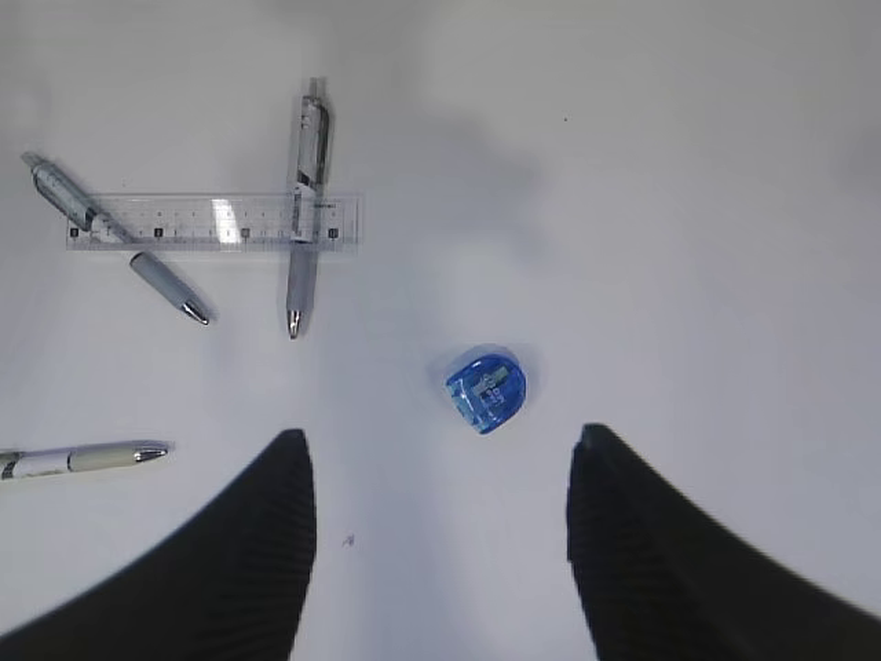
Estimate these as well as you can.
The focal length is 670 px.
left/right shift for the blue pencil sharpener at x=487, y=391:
3.1 centimetres right
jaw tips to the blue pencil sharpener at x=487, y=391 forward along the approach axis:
20.9 centimetres
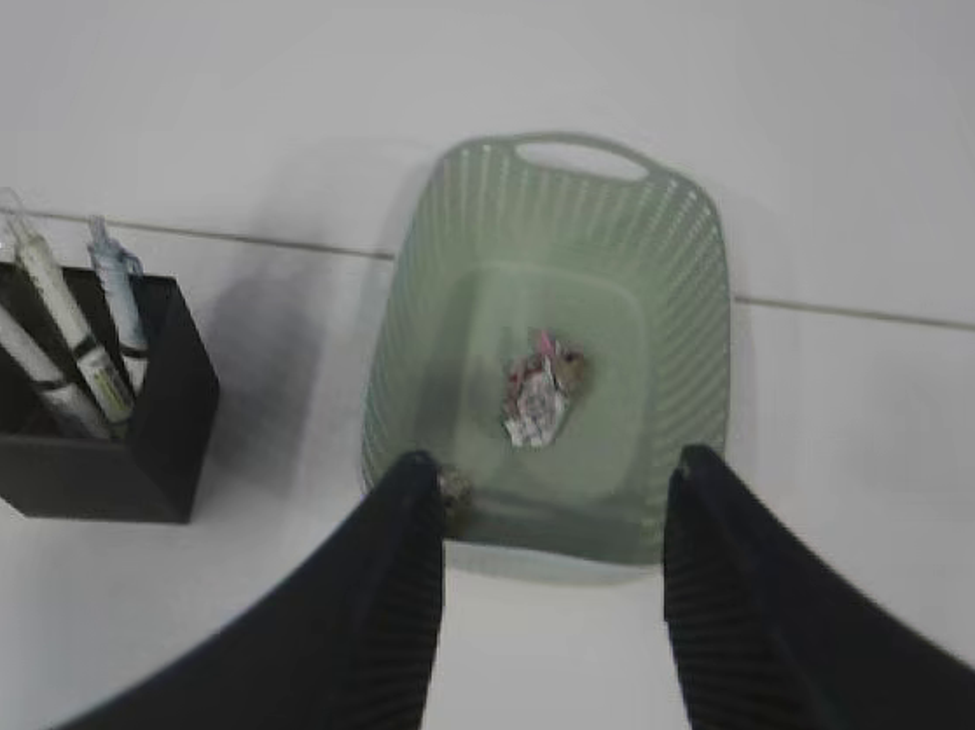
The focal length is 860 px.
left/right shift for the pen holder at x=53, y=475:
19.0 centimetres left
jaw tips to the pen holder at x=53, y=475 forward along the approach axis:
18.2 centimetres
